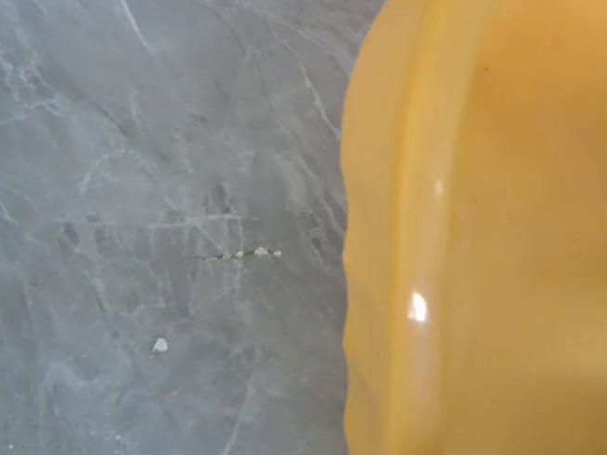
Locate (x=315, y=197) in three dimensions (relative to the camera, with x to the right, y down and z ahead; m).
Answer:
(0.006, -0.010, 0.215)

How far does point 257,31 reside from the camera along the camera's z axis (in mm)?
229

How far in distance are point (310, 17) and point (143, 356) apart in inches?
4.87

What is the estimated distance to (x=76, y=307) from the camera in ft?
0.70

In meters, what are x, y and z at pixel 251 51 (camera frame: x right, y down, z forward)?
(-0.017, -0.060, 0.227)

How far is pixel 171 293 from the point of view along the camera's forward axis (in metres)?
0.21

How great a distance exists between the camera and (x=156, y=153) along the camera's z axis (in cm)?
22.2

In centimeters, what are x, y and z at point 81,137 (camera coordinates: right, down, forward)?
(-7.4, -3.0, 22.5)

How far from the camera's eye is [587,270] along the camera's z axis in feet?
0.51

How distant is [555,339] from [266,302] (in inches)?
3.64

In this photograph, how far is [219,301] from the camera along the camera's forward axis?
210mm

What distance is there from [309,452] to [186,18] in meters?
0.15

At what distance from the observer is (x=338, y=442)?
19.8cm

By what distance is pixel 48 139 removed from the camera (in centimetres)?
22.6

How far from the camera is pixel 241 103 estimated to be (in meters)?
0.22
